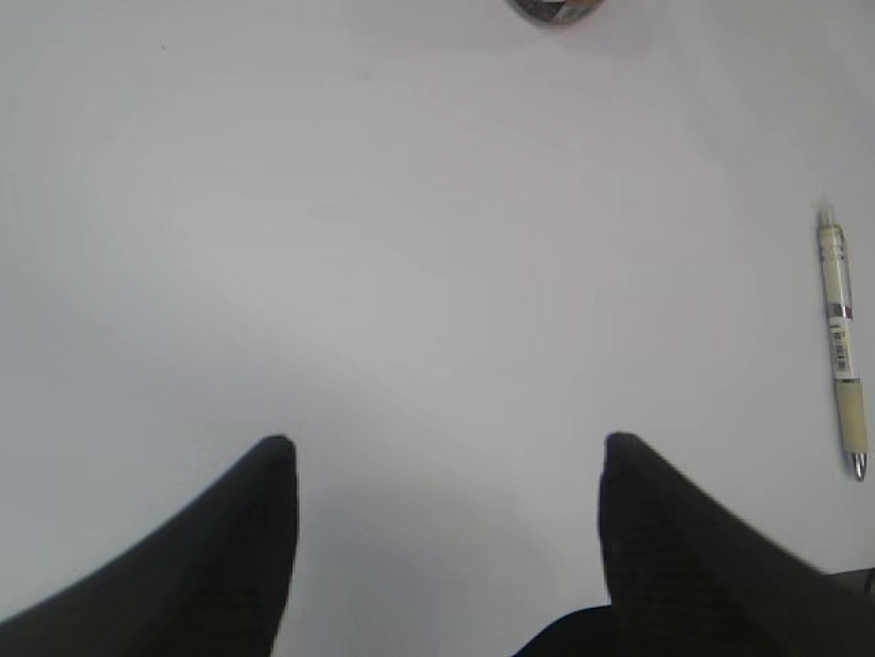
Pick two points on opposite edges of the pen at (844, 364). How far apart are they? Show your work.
True span ≈ 14.5 cm
Edge pixels: (828, 203), (857, 480)
Span in pixels = sqrt((857 - 828)^2 + (480 - 203)^2) = 279 px
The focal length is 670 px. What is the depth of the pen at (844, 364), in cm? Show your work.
Depth = focal length * true span / span in pixels = 670 * 14.5 / 279 = 34.8 cm
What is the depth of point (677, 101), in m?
0.346
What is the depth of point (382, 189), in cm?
30.9
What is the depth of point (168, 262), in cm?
28.6
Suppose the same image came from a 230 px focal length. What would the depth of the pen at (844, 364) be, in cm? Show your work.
Depth = focal length * true span / span in pixels = 230 * 14.5 / 279 = 12.0 cm
